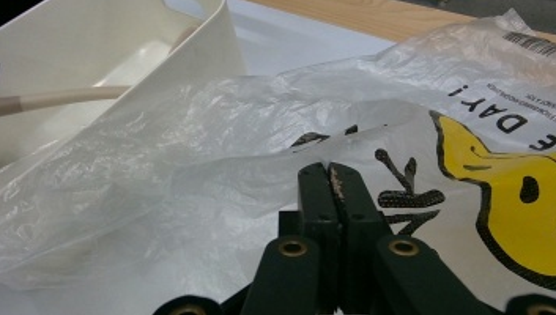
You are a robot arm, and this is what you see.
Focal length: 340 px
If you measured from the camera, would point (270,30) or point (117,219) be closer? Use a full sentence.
Of point (117,219) and point (270,30), the one nearer the lens is point (117,219).
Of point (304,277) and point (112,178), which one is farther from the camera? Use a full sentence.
Comparing how far point (112,178) and point (304,277) are from the camera, the farther is point (112,178).
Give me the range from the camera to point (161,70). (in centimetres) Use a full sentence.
Relative to the camera, point (161,70) sits at a depth of 24.2 cm.
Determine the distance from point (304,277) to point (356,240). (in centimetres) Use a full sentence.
The distance separating point (304,277) and point (356,240) is roughly 1.9 cm.
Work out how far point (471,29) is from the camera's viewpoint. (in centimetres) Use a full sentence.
The distance between the camera and point (471,29) comes out to 27.7 cm.
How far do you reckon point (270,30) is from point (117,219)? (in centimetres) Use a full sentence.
A straight line from point (270,30) to point (117,219) would be 25.9 cm long.
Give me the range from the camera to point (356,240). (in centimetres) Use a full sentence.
Point (356,240) sits 7.4 cm from the camera.
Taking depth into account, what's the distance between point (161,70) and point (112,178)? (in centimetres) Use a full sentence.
From point (161,70) to point (112,178) it is 8.3 cm.
